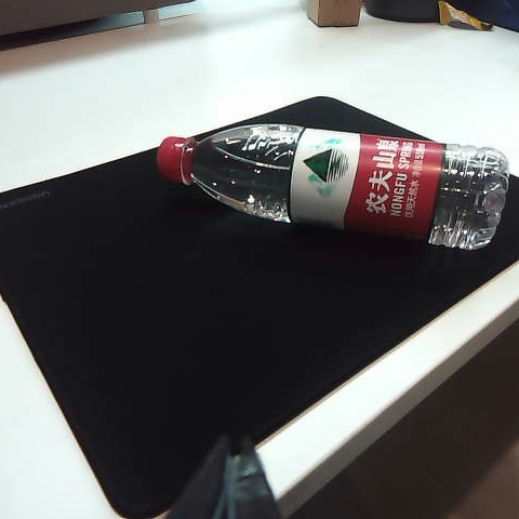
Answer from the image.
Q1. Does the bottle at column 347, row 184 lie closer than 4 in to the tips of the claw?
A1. no

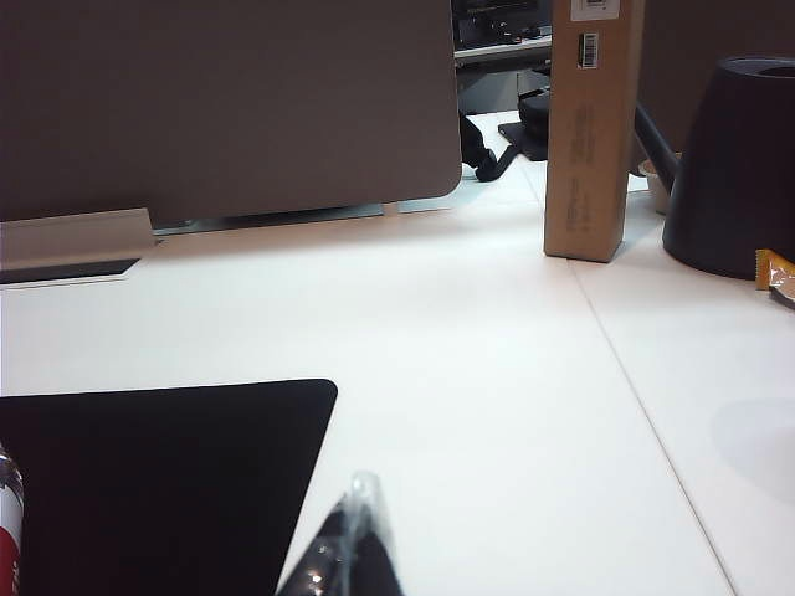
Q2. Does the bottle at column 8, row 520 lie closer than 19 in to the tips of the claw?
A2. yes

